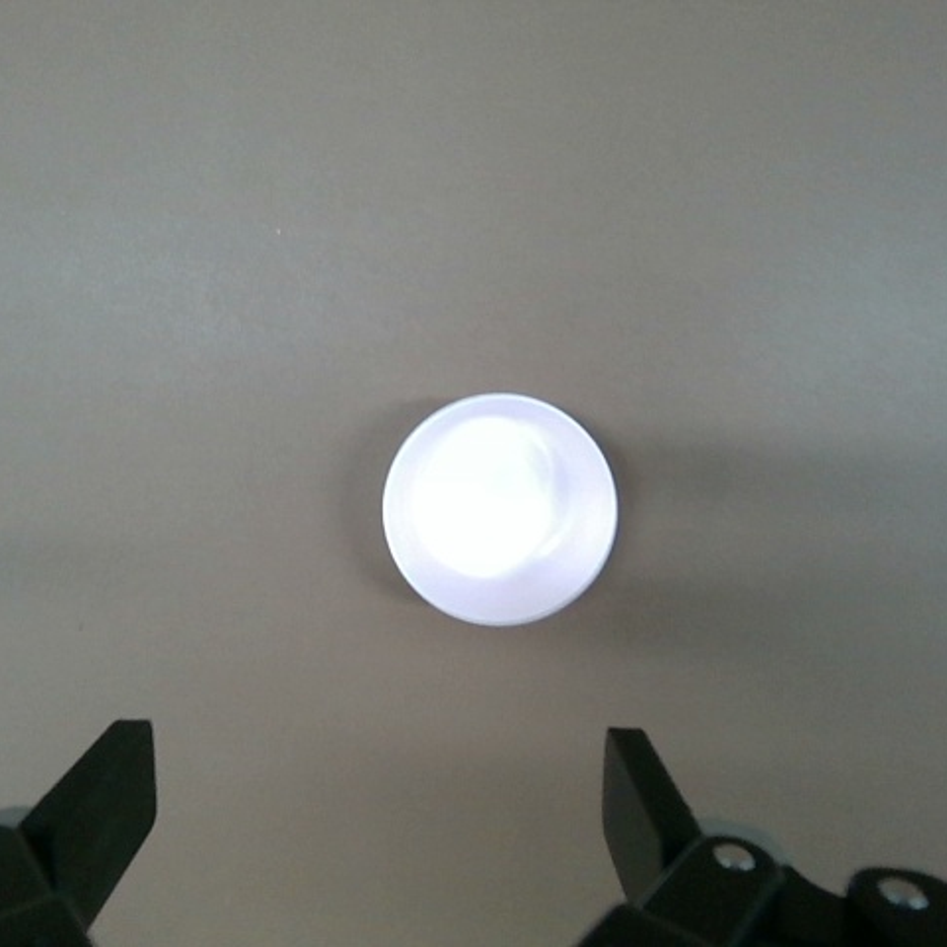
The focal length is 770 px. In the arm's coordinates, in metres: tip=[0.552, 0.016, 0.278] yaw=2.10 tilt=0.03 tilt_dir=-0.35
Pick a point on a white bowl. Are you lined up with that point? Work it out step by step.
White bowl: pixel (498, 494)
Where the gripper would land: (422, 543)
Offset right in the image: about 0.042 m
Offset up in the image: about 0.025 m
Image right, in the arm's axes = (cos(yaw), sin(yaw)) = (cos(2.10), sin(2.10)) = (-0.505, 0.863)
Image up, in the arm's axes = (-sin(yaw), cos(yaw)) = (-0.863, -0.505)
Move = offset right * image right + offset up * image up = 0.042 * (-0.505, 0.863) + 0.025 * (-0.863, -0.505) = (-0.043, 0.024) m
Target = tip + move = (0.552, 0.016) + (-0.043, 0.024) = (0.509, 0.040) m
Distance to move = sqrt((-0.043)^2 + 0.024^2) = 0.049 m
Lined up (within 0.02 m)? 0.049 >= 0.02, so no
